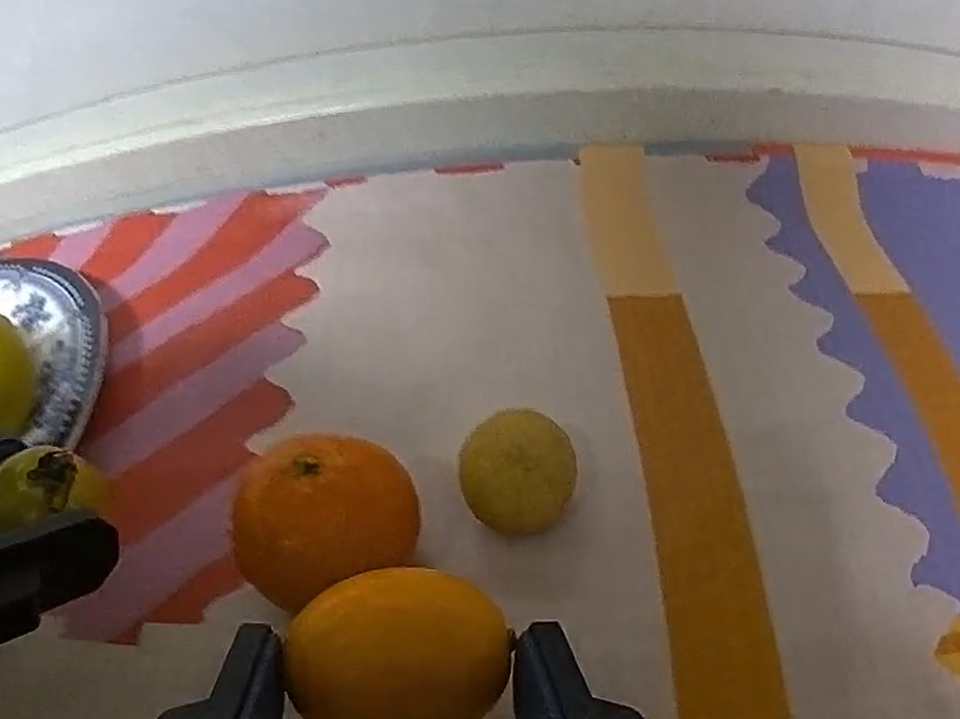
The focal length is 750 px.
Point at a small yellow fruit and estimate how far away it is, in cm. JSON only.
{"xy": [518, 458], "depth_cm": 16.3}
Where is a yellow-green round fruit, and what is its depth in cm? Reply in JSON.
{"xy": [40, 479], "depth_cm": 14.0}
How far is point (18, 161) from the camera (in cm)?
29.5
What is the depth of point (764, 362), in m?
0.198
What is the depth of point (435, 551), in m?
0.175
